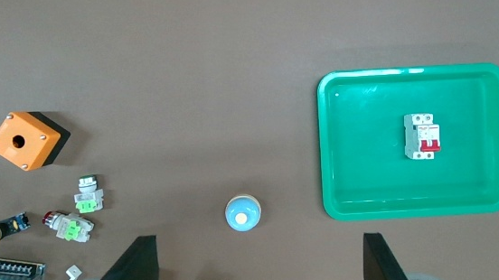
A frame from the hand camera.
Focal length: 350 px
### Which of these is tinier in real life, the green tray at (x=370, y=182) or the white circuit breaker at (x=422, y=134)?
the white circuit breaker

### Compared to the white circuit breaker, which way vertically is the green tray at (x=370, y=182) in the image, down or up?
down

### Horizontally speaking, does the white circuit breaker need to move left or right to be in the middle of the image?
left

